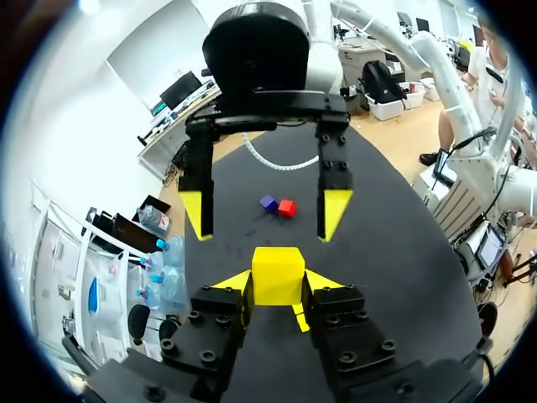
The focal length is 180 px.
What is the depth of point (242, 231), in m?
0.477
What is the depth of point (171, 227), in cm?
180.1
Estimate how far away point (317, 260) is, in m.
0.360
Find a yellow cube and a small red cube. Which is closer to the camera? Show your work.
Yellow cube: at (278, 266), depth ≈ 9.7 cm
Small red cube: at (288, 206), depth ≈ 42.2 cm
Depths: 9.7 < 42.2
Answer: yellow cube
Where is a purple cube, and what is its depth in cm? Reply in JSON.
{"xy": [269, 203], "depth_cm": 44.9}
